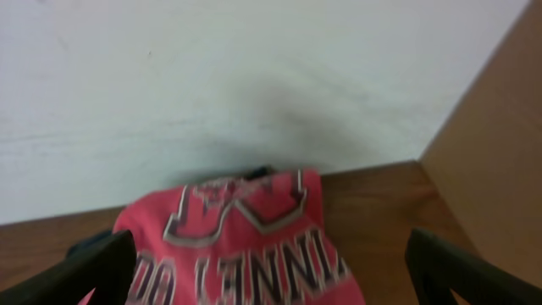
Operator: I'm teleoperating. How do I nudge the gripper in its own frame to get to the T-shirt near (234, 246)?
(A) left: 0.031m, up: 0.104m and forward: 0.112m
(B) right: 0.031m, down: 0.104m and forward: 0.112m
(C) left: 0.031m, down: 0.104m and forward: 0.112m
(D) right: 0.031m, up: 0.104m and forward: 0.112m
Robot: C
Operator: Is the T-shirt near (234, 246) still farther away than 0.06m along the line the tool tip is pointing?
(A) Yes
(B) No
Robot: A
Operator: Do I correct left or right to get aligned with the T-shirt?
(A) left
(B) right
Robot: A
